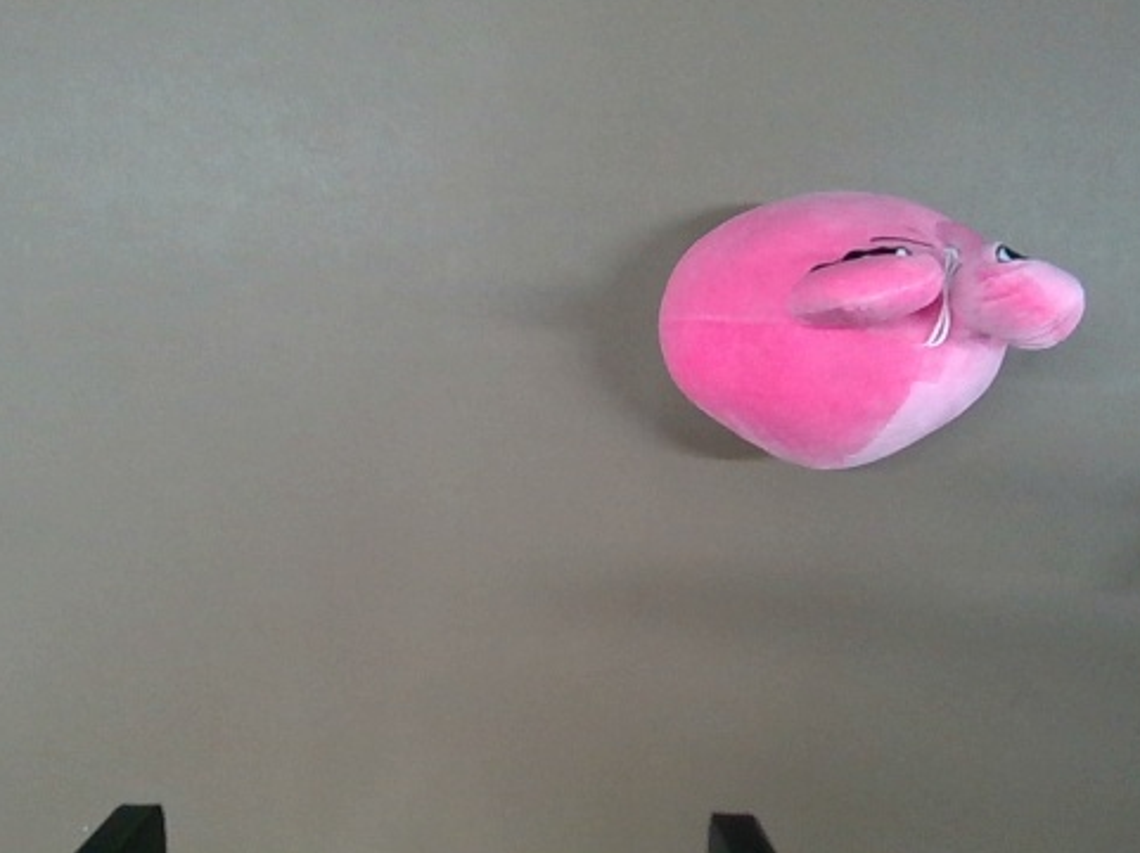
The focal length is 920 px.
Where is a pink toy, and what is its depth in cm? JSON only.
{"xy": [833, 323], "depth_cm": 42.8}
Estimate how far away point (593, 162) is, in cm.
55.3
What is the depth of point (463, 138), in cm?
55.5
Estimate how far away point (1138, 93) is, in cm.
52.3
